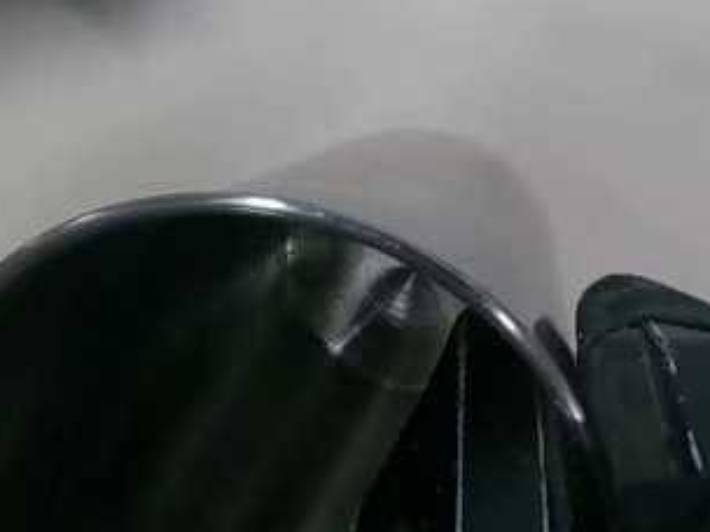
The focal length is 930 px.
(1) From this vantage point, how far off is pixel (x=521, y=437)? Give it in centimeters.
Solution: Around 6.6 centimeters
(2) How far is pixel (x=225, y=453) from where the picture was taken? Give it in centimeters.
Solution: Around 11.4 centimeters
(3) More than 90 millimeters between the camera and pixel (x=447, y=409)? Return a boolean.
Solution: False
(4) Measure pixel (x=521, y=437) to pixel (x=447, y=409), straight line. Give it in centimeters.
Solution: Around 0.6 centimeters
